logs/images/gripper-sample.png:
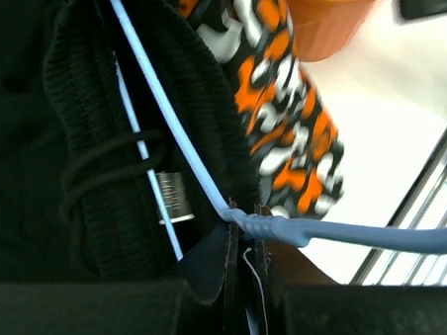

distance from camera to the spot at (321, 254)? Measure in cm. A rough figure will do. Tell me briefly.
I'd estimate 46 cm.
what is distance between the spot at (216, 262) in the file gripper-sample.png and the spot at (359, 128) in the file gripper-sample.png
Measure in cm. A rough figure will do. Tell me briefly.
Close to 45 cm.
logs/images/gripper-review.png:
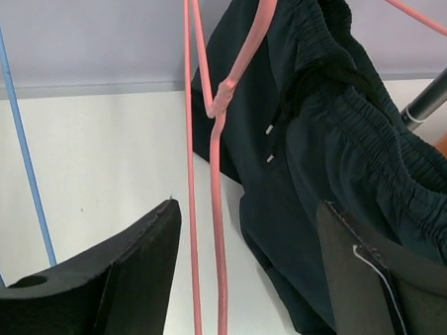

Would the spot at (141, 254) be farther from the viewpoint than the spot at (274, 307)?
no
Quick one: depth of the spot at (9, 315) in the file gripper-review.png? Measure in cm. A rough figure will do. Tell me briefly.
It's 5 cm away.
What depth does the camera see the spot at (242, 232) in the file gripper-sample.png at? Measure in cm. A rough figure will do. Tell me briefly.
Depth: 11 cm.
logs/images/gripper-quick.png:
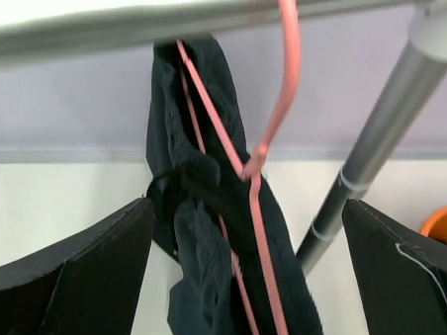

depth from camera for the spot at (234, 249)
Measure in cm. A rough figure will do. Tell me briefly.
Its depth is about 25 cm.
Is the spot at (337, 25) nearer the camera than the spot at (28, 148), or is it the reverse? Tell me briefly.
Should be the spot at (337, 25).
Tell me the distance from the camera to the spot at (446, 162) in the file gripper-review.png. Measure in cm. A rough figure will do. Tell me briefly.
That's 31 cm.
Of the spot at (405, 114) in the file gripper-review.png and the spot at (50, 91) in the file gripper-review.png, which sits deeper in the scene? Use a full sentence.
The more distant is the spot at (50, 91) in the file gripper-review.png.
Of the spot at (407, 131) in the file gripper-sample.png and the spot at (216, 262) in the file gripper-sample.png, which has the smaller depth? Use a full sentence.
The closer one is the spot at (216, 262) in the file gripper-sample.png.
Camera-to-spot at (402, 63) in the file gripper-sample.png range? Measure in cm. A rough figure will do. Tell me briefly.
Maybe 51 cm.
